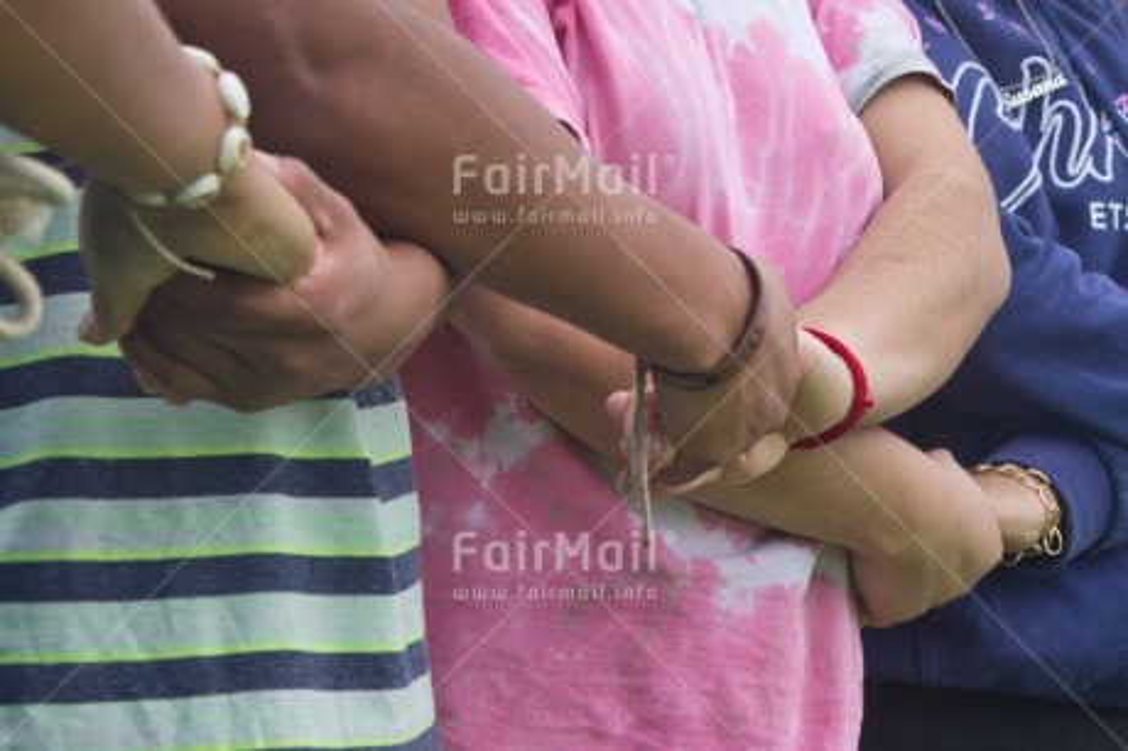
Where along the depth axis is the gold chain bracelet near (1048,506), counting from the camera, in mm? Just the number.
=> 1596
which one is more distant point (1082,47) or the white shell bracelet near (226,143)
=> point (1082,47)
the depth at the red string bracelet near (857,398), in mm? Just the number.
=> 1415
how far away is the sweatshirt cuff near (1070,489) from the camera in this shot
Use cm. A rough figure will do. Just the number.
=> 161
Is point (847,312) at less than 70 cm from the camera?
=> no
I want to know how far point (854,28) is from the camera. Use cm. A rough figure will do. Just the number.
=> 159
